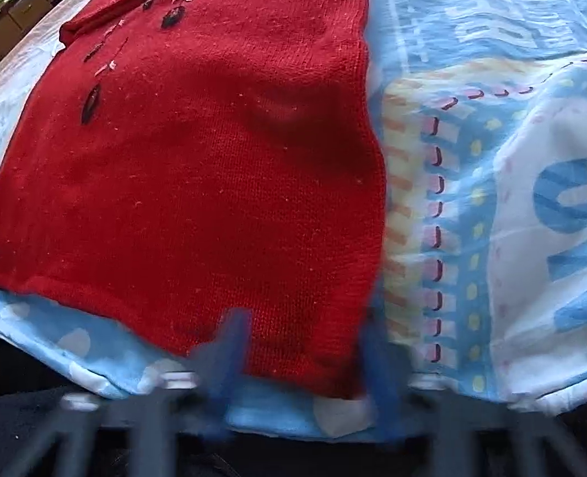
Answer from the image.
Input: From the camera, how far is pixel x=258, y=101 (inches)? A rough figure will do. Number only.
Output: 6
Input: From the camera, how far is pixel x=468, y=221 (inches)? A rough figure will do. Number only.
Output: 5
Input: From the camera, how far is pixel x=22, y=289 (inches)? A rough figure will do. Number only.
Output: 8
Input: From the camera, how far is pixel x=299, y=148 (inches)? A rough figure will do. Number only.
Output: 5
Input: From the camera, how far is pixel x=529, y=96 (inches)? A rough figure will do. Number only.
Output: 4
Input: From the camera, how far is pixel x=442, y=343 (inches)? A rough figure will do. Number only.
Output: 4
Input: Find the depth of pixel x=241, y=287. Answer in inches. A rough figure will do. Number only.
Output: 5
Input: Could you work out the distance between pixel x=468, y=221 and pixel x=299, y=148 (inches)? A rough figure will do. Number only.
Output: 3
